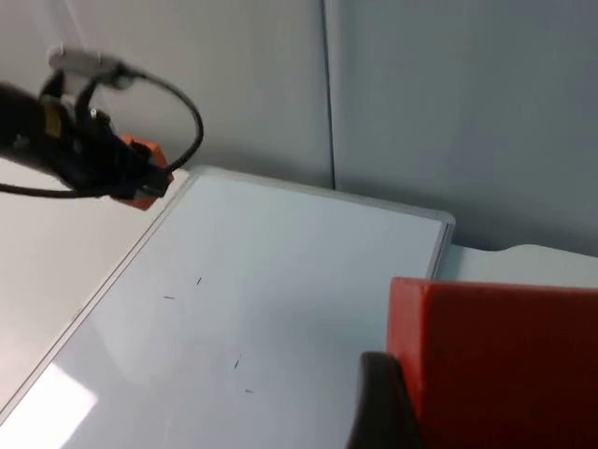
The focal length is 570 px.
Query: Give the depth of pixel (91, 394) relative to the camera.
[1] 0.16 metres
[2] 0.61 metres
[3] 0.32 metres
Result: 2
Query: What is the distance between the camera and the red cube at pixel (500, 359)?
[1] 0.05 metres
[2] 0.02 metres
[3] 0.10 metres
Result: 3
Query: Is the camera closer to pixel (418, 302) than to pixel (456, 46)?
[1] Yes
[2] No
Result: 1
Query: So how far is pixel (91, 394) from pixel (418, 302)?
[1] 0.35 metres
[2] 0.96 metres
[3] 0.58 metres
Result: 3
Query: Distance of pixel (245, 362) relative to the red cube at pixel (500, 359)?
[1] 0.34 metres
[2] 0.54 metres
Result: 2
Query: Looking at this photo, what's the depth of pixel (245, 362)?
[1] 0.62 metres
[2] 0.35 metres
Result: 1
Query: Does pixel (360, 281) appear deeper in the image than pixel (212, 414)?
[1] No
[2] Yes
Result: 2
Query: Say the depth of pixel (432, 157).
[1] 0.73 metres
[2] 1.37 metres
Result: 1
